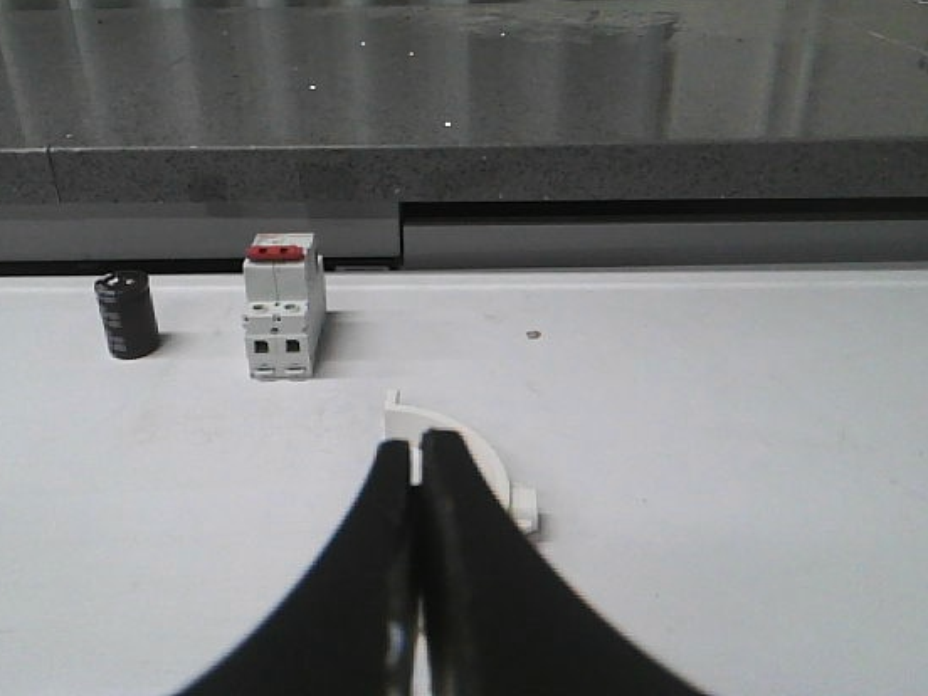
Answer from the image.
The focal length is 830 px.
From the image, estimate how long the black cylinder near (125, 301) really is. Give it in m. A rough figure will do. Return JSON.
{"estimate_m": 0.05}
